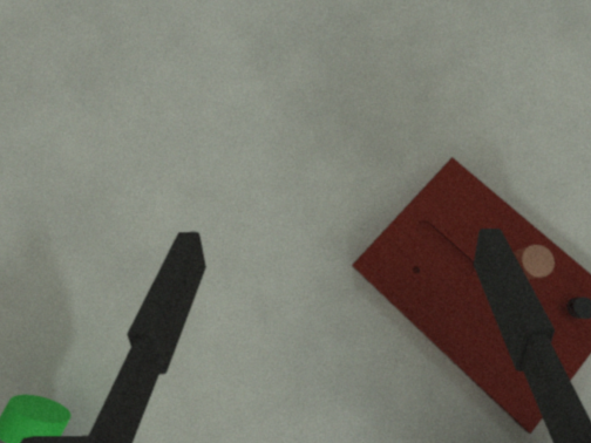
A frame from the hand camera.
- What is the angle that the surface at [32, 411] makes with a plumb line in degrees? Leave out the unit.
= 1
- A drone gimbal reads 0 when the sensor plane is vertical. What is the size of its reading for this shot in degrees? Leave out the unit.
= 78
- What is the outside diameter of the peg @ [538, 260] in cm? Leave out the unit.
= 1.7
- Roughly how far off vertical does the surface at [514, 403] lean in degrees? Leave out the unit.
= 90
